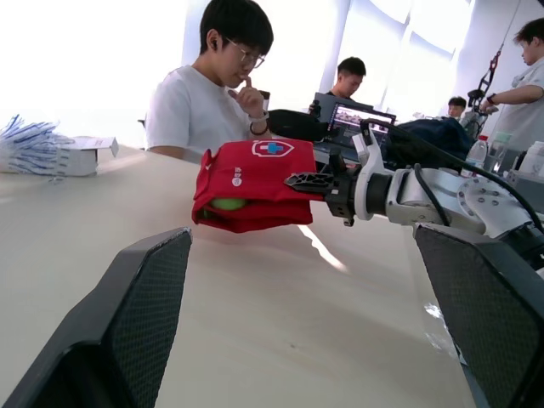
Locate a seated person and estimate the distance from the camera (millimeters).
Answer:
(212, 93), 1002 millimeters

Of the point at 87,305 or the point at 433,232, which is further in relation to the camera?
the point at 433,232

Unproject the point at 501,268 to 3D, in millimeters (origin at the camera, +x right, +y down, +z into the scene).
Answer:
(46, 13, 67)

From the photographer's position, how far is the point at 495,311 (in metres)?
0.067

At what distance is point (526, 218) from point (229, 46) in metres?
0.886

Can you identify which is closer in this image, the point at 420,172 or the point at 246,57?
the point at 420,172

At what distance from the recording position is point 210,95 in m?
0.999

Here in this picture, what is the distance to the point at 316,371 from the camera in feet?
0.884

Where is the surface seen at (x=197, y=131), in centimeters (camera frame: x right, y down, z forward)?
(-22.5, -22.0, 99.6)

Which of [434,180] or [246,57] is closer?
[434,180]

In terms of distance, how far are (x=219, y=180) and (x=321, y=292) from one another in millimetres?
185

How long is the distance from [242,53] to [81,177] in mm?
624

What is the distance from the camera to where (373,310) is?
0.359m

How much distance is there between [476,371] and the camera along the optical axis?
7.5 cm

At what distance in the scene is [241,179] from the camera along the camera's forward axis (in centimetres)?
42.5

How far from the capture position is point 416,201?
33.8 cm

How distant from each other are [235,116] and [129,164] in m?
0.530

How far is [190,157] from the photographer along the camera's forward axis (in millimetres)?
993
